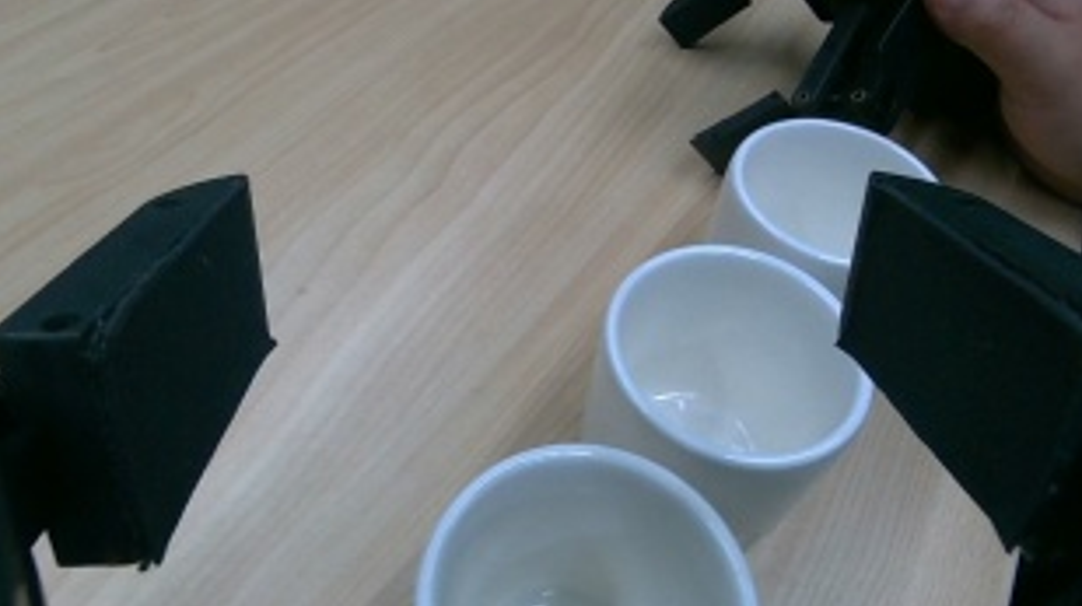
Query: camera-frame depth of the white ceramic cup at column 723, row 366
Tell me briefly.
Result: Close to 21.2 centimetres.
